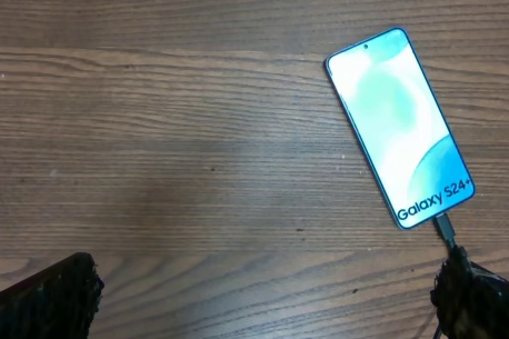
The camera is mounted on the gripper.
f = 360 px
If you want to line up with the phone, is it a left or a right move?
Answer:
Right
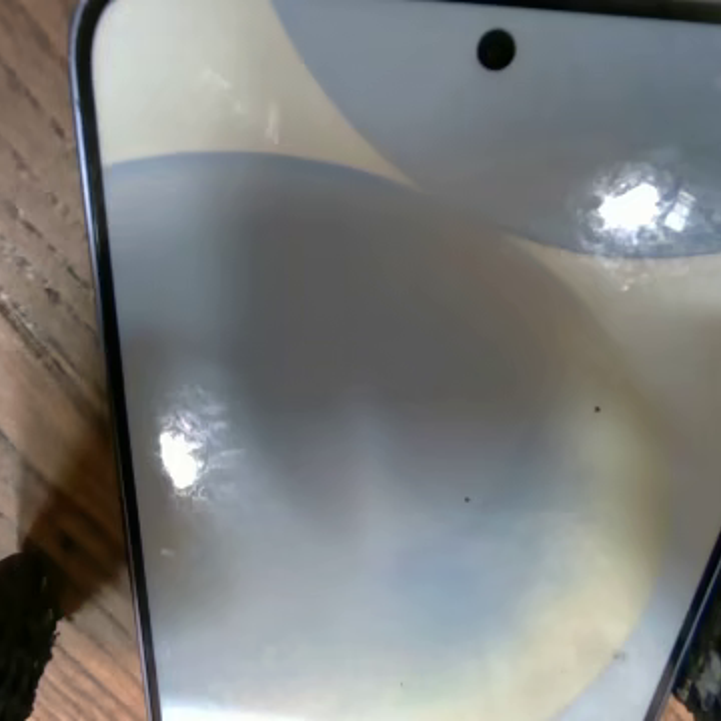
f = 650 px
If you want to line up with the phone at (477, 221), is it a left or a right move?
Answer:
Right
